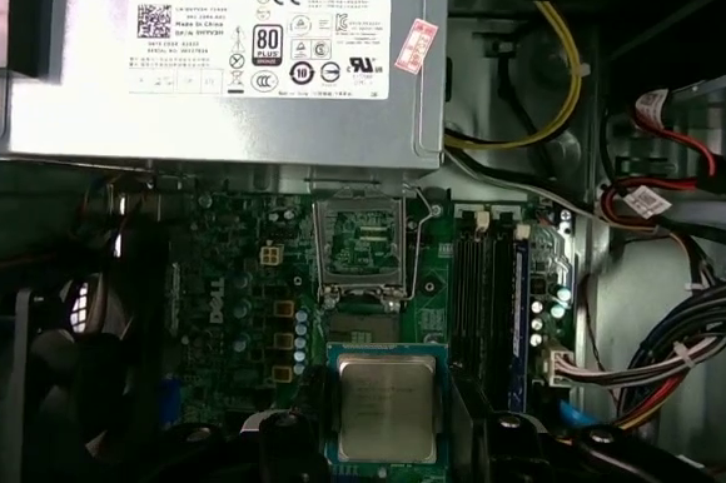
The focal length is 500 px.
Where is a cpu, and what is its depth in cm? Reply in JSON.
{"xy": [384, 409], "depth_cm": 15.1}
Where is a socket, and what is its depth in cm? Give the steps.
Position in the image: (359, 245)
Opposite edges: (359, 197), (359, 287)
Apparent size = 287 - 197 = 90 px
Physical size ≈ 5.1 cm
Depth = focal length × physical size / apparent size = 500 × 5.1 / 90 = 28.3 cm
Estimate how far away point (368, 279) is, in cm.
27.9
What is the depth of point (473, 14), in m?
0.286
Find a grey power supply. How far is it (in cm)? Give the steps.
Position in the image: (223, 21)
Opposite edges: (52, 15), (444, 30)
Apparent size = √((444 - 52)² + (30 - 15)²) = 392 px
Physical size ≈ 11.6 cm
Depth = focal length × physical size / apparent size = 500 × 11.6 / 392 = 14.8 cm
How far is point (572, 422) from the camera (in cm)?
24.6
